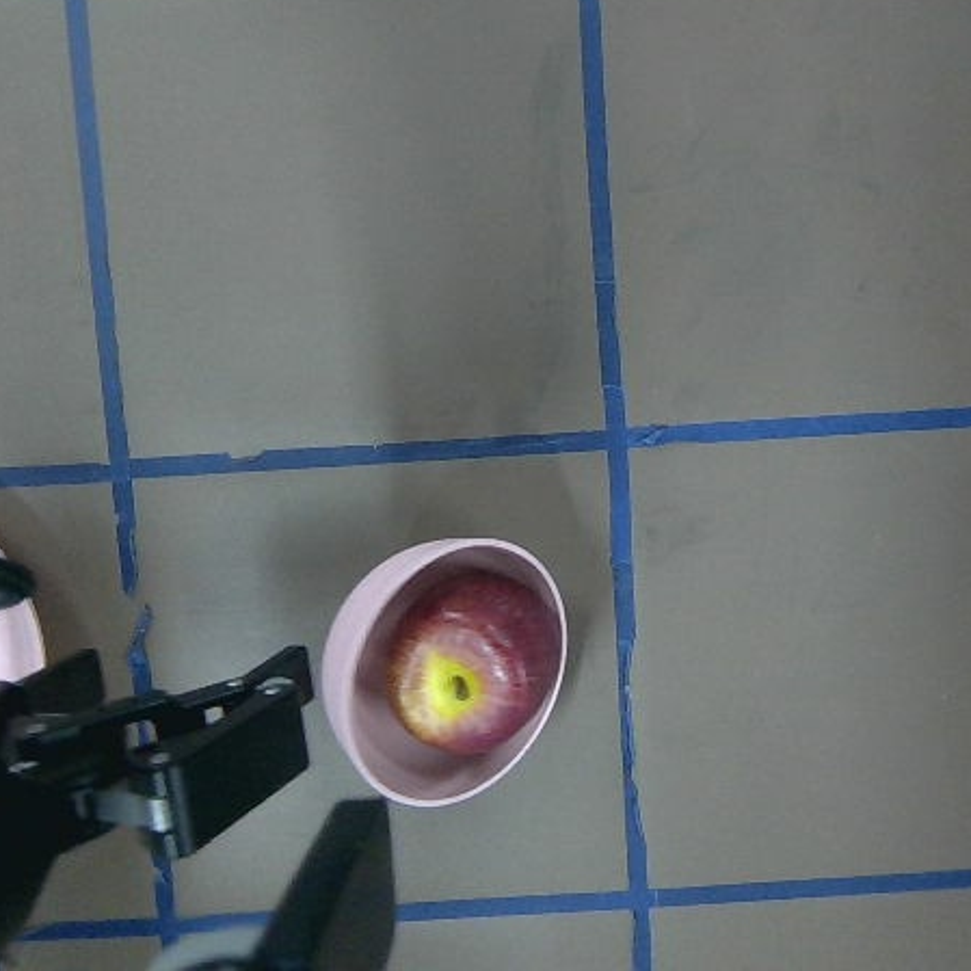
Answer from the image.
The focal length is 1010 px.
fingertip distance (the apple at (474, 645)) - 317 mm.
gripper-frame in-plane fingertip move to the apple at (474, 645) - 81 mm left; 62 mm down.
